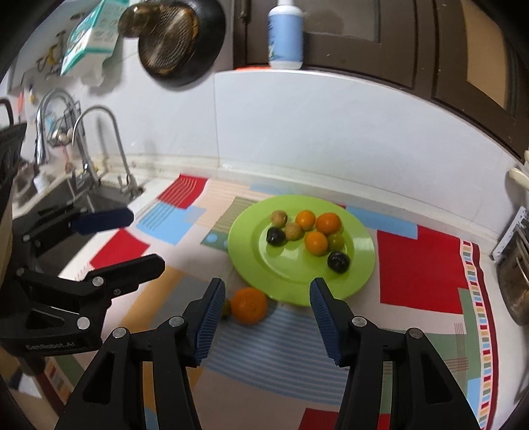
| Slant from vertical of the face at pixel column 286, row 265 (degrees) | 88° |
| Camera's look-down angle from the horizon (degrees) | 38° |
